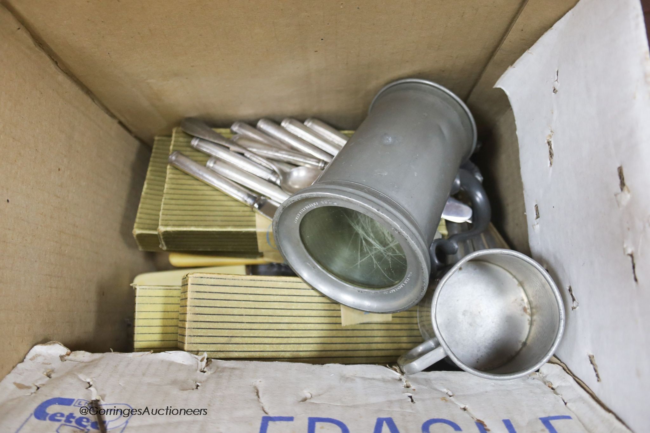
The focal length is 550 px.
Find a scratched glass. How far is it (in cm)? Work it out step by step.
Pixel: (353, 247)
Edges: (302, 219), (403, 276)
Span in pixels = √((403 − 302)² + (276 − 219)²) = 116 px
Physical span ≈ 8.6 cm
Distance = focal length × physical span ÷ span in pixels = 550 × 8.6 ÷ 116 = 40.8 cm
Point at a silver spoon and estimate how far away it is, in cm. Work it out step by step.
Pixel: (285, 177)
Edges: (182, 121), (310, 184)
Span in pixels = √((310 − 182)² + (184 − 121)²) = 143 px
Physical span ≈ 12.3 cm
Distance = focal length × physical span ÷ span in pixels = 550 × 12.3 ÷ 143 = 47.3 cm
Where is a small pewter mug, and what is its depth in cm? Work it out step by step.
Pixel: (490, 317)
Edges: (398, 360), (559, 294)
Span in pixels = √((559 − 398)² + (360 − 294)²) = 174 px
Physical span ≈ 12.5 cm
Distance = focal length × physical span ÷ span in pixels = 550 × 12.5 ÷ 174 = 39.5 cm
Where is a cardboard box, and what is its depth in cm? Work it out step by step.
Pixel: (283, 323)
Edges: (180, 308), (420, 341)
Span in pixels = √((420 − 180)² + (341 − 308)²) = 242 px
Physical span ≈ 17.6 cm
Distance = focal length × physical span ÷ span in pixels = 550 × 17.6 ÷ 242 = 40.0 cm
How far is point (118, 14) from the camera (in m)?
0.38
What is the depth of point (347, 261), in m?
0.41
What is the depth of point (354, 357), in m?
0.41
